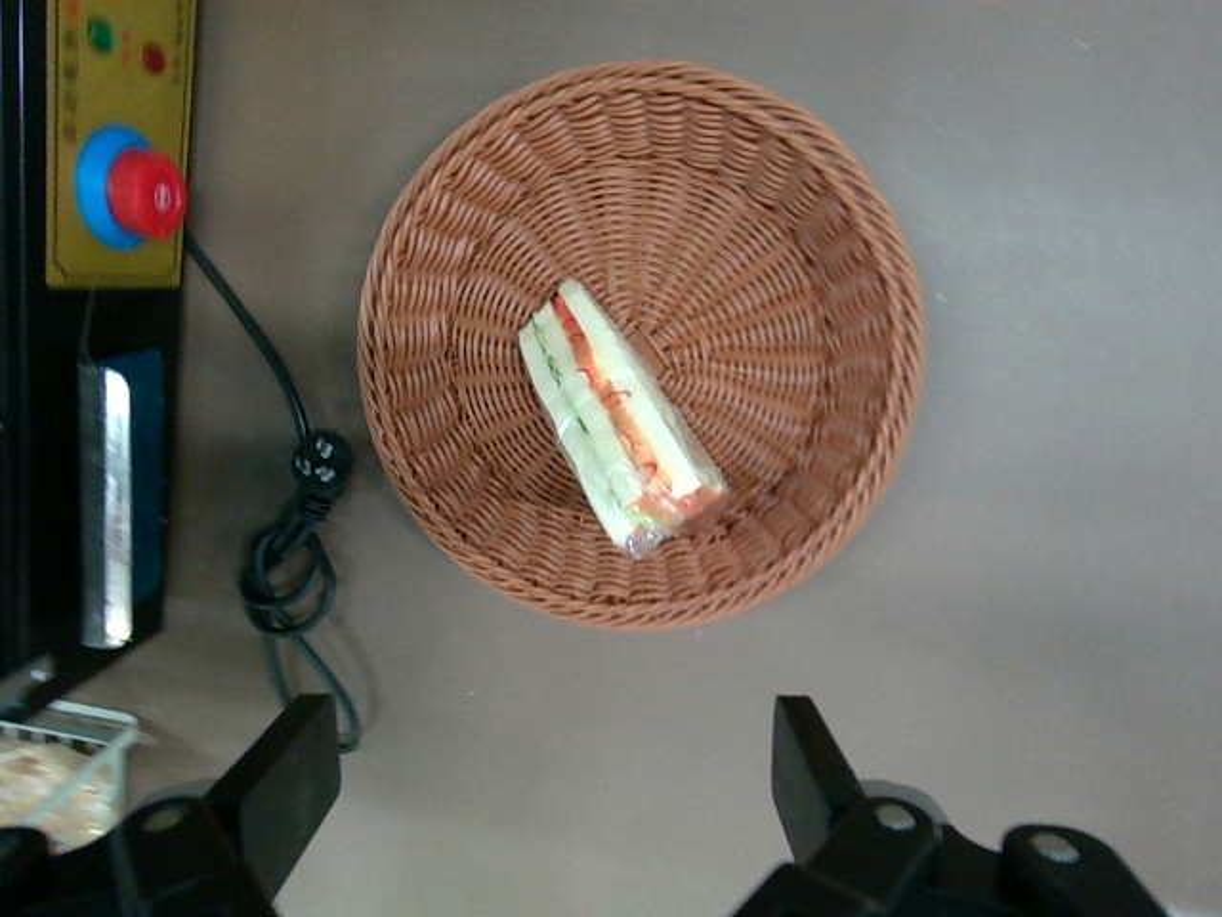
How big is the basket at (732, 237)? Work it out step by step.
True span: about 28.9 cm
Opposite edges: (640, 63), (640, 627)
Apparent span = 627 - 63 = 564 px
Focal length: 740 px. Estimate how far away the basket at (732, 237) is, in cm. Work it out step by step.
Depth = focal length * true span / apparent span = 740 * 28.9 / 564 = 37.9 cm
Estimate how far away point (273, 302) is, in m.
0.45
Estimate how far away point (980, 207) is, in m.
0.40
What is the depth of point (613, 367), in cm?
36.2
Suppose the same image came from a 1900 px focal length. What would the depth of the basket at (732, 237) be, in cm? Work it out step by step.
Depth = focal length * true span / apparent span = 1900 * 28.9 / 564 = 97.4 cm
